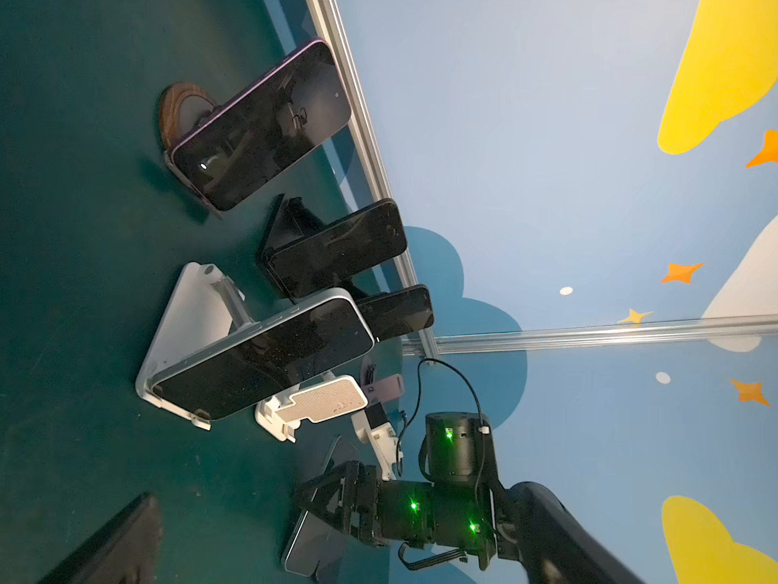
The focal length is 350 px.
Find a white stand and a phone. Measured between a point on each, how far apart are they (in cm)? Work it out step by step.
White stand: at (204, 311), depth ≈ 28.8 cm
Phone: at (291, 109), depth ≈ 27.0 cm
Gap in the image plane ≈ 16.3 cm
Depth gap = 28.8 - 27.0 = 1.8 cm
Straight-line distance = √(gap in the image plane² + depth gap²) = √(16.3² + 1.8²) = 16.4 cm
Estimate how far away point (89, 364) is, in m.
0.21
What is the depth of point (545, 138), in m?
0.53
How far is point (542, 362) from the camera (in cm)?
86.3
